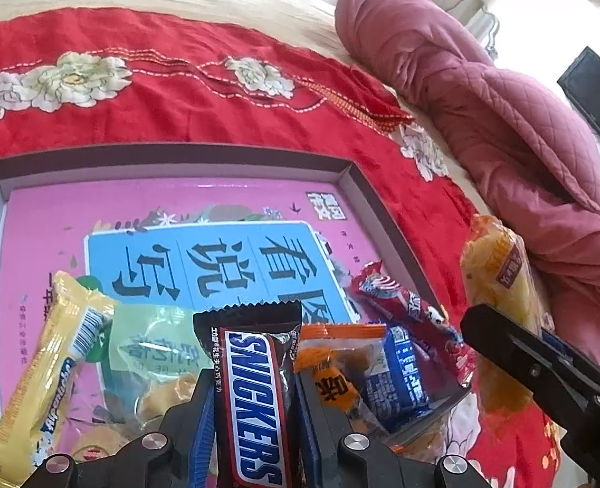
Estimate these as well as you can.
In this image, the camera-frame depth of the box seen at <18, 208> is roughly 154 mm.
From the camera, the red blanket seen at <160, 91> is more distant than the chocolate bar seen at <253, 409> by 181 mm.
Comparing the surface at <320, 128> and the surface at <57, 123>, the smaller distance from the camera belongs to the surface at <57, 123>.
